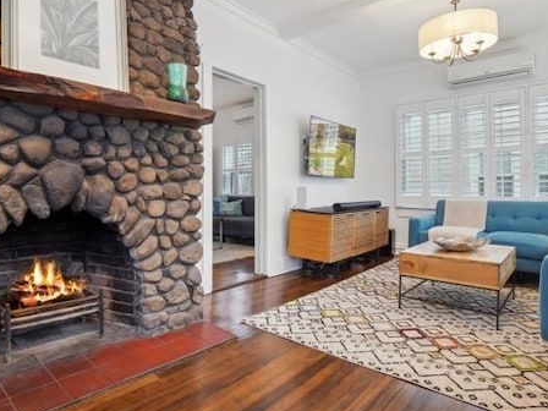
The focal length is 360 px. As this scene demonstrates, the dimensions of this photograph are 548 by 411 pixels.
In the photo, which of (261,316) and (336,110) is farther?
(336,110)

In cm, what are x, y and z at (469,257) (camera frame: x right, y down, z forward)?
(145, 38, 286)

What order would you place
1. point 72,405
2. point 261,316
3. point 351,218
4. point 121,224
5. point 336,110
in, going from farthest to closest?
point 336,110
point 351,218
point 261,316
point 121,224
point 72,405

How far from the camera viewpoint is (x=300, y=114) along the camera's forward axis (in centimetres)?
456

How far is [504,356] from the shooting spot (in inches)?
90.6

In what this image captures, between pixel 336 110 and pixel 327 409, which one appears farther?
pixel 336 110

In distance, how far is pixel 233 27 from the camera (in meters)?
3.51

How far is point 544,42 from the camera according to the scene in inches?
180

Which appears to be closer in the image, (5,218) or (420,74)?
(5,218)

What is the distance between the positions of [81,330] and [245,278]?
1.90m

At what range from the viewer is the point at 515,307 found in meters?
3.25

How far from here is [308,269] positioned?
4339 millimetres

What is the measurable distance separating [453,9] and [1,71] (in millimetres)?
4043

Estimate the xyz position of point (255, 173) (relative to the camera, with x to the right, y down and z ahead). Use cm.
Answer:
(-23, -38, 410)

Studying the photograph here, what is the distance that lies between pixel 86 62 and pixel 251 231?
4.37 meters

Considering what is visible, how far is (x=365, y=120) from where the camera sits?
5.95 m

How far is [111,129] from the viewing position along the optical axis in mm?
2034

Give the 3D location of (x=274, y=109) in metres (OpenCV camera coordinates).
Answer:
(-0.01, -1.12, 4.13)

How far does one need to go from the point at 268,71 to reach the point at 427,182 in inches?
116

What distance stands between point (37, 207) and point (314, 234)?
2.87 m

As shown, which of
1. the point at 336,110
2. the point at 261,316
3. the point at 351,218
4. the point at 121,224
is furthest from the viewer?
the point at 336,110

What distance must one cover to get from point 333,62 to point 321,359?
166 inches

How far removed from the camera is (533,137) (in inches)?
185
